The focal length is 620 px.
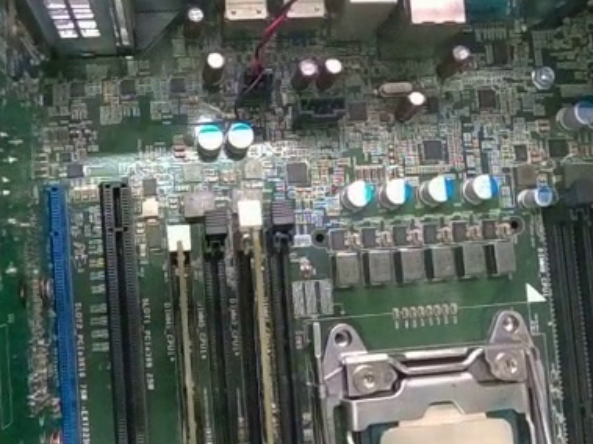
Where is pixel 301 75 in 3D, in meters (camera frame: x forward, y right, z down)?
(0.195, 0.001, -0.045)

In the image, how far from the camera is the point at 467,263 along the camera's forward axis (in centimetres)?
20.3

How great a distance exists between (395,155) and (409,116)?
0.043ft

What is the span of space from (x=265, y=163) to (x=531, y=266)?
0.311ft

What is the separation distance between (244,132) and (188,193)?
0.084 feet

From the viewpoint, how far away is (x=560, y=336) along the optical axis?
213mm

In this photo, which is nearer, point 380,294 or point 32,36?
point 32,36

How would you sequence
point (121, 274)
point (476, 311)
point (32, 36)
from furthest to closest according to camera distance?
point (476, 311) → point (121, 274) → point (32, 36)

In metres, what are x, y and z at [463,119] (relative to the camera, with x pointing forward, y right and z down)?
(0.215, 0.056, -0.034)

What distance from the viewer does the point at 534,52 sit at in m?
0.223

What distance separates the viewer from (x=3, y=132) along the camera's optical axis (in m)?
0.134

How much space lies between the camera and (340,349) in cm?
19.7

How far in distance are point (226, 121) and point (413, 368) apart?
0.098 meters

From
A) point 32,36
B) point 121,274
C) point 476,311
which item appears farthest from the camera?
point 476,311

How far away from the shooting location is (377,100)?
210 mm

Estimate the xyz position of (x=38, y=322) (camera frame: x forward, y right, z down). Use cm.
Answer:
(15.2, -6.6, 2.6)

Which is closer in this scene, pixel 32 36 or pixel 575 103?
pixel 32 36

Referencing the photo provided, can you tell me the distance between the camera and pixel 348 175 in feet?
0.674

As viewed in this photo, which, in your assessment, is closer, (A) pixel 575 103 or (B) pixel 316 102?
(B) pixel 316 102

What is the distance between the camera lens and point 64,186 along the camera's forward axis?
0.616 feet

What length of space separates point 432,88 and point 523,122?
0.110ft

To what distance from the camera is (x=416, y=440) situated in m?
0.194

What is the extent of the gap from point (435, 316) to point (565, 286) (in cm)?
4.4
